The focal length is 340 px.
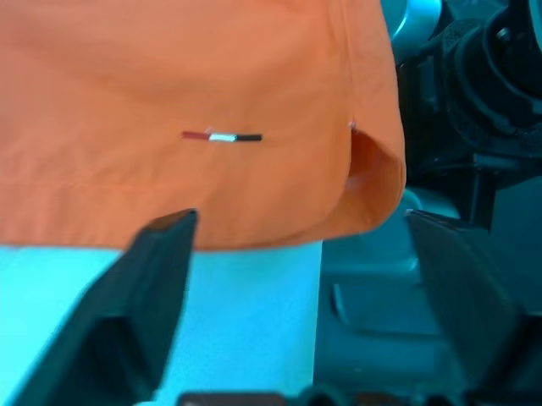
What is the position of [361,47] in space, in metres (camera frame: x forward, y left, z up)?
(0.163, -0.043, 0.076)

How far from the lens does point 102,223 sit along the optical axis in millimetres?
142

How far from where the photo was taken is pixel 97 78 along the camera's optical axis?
164 mm

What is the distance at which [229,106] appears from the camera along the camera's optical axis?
6.45 inches

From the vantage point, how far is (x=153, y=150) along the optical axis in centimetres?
15.3

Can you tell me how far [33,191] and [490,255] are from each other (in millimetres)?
168

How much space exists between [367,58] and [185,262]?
13.1 centimetres

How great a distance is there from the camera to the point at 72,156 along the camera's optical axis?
0.491ft

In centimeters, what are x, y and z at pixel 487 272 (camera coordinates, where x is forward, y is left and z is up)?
(6.6, -4.2, -1.4)

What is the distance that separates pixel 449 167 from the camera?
0.277 m

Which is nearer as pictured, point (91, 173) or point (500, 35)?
point (91, 173)

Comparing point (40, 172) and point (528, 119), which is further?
point (528, 119)

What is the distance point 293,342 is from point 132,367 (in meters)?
0.103

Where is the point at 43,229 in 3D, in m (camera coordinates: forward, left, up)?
(0.139, 0.097, -0.011)

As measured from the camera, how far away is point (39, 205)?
0.142 m

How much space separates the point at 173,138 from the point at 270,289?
85 mm

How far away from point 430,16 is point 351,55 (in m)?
0.227

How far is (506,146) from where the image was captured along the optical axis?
0.252m

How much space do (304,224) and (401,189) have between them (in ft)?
0.148

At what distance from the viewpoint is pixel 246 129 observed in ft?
0.530

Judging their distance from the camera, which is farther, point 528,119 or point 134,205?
point 528,119
